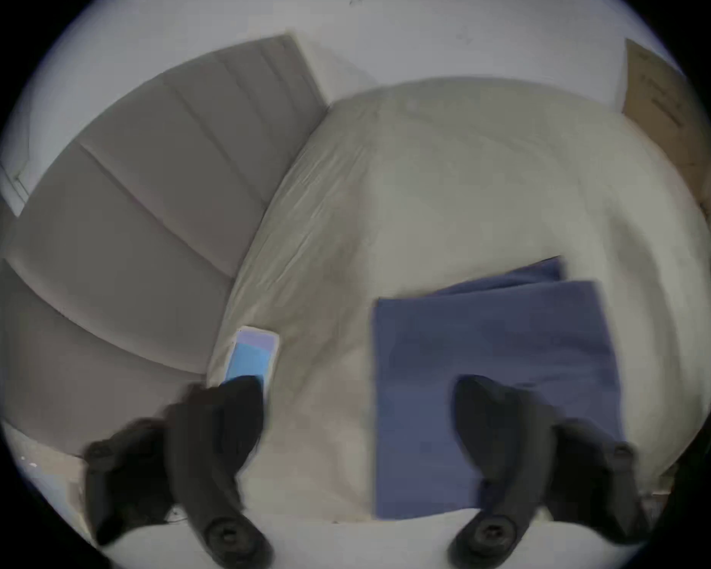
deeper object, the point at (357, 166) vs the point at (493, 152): The point at (357, 166).
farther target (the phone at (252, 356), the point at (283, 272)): The point at (283, 272).
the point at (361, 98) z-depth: 618 mm.
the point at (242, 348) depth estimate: 250 mm.
